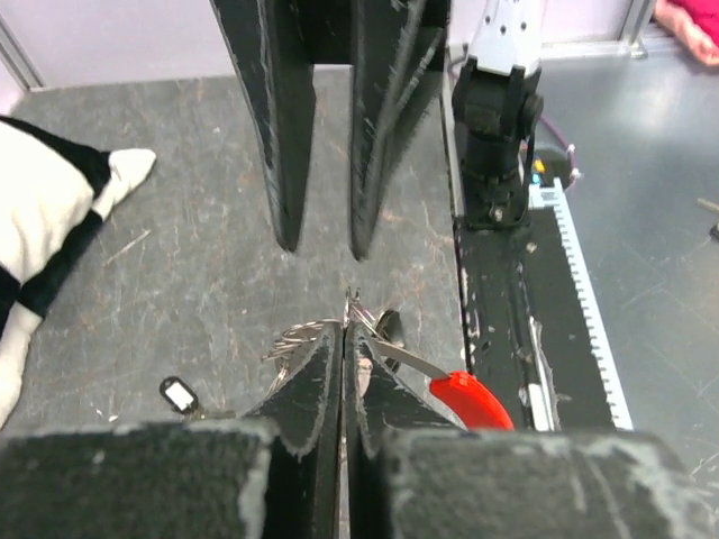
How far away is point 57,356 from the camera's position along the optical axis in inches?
19.46

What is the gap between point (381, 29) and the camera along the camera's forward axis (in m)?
0.127

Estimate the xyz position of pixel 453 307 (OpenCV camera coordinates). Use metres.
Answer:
(0.095, 0.038, 0.494)

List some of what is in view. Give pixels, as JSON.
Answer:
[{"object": "silvery coiled keyring", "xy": [299, 335]}]

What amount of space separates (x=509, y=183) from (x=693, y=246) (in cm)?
20.1

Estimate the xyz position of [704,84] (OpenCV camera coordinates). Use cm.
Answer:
(48.1, -25.8, 68.1)

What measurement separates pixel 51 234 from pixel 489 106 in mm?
484

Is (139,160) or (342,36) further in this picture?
(139,160)

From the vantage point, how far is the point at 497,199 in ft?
1.820

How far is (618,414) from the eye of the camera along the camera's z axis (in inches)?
16.24

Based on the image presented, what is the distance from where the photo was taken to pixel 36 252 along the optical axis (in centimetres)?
50.4

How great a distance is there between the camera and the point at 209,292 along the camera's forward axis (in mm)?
530

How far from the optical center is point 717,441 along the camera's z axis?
393 millimetres

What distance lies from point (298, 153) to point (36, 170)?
1.579 feet

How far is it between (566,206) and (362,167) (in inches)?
19.02

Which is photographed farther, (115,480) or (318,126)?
(318,126)

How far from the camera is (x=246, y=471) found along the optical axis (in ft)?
0.104

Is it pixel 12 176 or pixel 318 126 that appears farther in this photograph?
pixel 318 126
